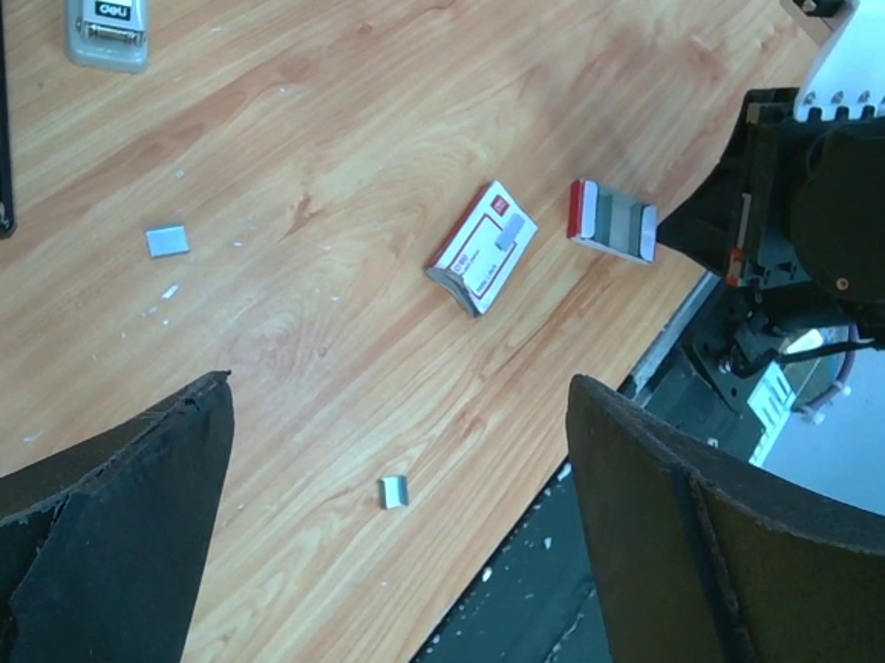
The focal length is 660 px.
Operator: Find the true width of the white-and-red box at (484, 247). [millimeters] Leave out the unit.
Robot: 41
